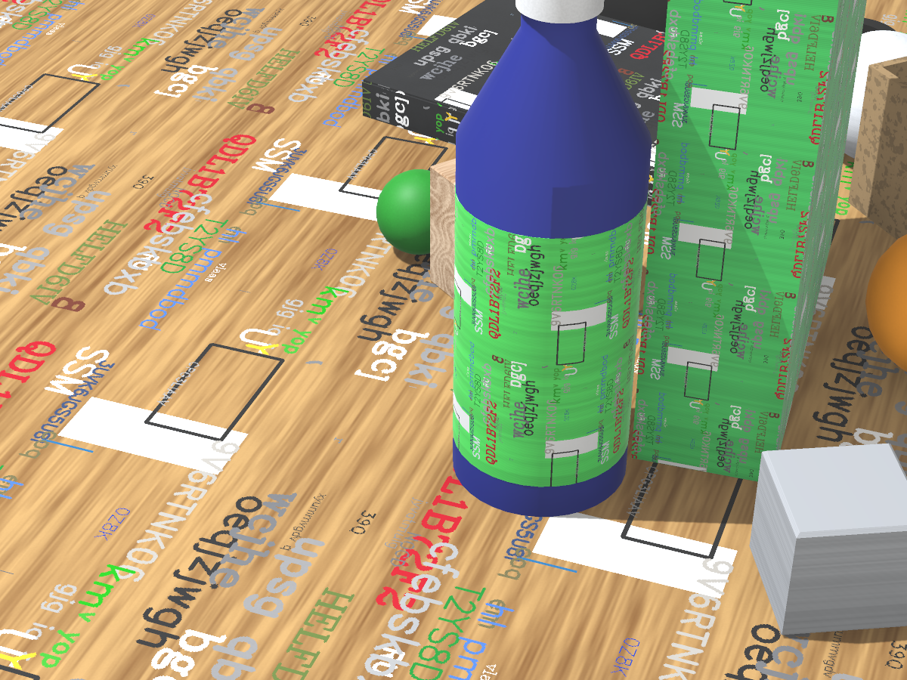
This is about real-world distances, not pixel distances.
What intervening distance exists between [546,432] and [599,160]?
0.371 ft

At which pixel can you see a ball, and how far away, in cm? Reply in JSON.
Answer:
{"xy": [406, 211], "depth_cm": 83.5}

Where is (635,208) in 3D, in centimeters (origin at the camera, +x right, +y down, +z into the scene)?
(6.4, -4.6, 64.3)

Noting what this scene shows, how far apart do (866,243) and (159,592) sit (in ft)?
1.287

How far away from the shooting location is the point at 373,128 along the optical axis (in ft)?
3.160

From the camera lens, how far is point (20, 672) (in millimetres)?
634

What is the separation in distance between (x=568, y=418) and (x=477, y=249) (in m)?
0.076

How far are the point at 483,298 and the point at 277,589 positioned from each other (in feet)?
0.429

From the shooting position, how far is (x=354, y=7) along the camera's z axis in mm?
1088

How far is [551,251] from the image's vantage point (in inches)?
25.04

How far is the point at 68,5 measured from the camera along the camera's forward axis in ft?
3.567

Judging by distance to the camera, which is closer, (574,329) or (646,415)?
(574,329)

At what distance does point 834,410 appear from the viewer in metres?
0.762

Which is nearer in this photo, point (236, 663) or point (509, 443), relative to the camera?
point (236, 663)

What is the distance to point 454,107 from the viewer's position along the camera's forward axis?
93.8 centimetres

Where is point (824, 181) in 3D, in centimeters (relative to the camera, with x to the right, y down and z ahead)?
(14.6, -6.2, 71.8)

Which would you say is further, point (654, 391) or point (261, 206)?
point (261, 206)

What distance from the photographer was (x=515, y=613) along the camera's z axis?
2.166 ft
